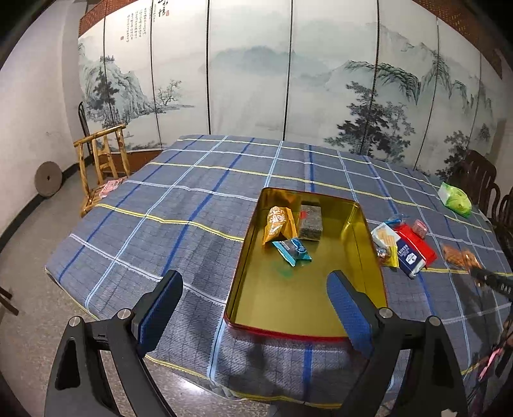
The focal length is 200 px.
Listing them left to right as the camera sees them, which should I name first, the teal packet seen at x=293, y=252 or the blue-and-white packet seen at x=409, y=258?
the teal packet
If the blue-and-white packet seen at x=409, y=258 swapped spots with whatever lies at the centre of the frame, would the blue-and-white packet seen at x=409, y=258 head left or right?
left
